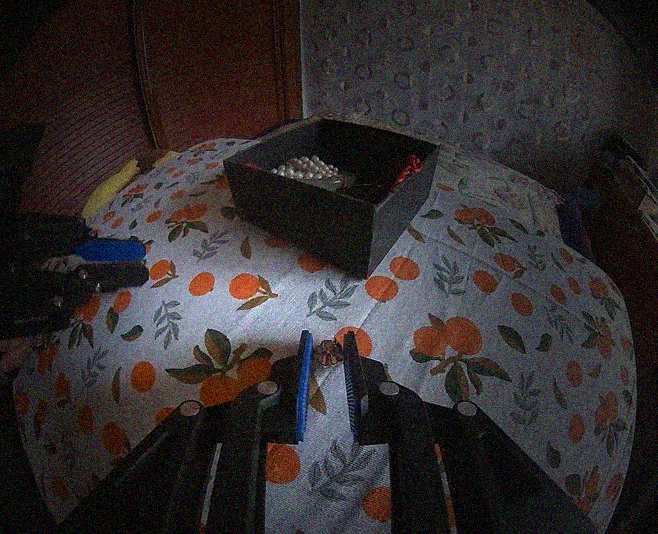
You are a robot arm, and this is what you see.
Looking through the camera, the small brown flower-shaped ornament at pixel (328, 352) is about 5.0 in away.
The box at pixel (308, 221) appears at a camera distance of 6.0 in.
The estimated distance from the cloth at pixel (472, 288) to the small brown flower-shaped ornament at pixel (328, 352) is 4.3 in.
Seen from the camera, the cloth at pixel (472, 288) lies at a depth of 6.1 in.
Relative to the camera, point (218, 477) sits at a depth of 1.6 in.
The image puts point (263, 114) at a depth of 40.7 in.
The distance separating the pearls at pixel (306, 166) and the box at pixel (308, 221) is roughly 3.0 in.
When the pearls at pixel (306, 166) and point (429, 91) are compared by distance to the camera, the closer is the pearls at pixel (306, 166).
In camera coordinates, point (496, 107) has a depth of 46.8 in.
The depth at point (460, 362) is 4.8 in.
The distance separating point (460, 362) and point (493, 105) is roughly 78.6 in.
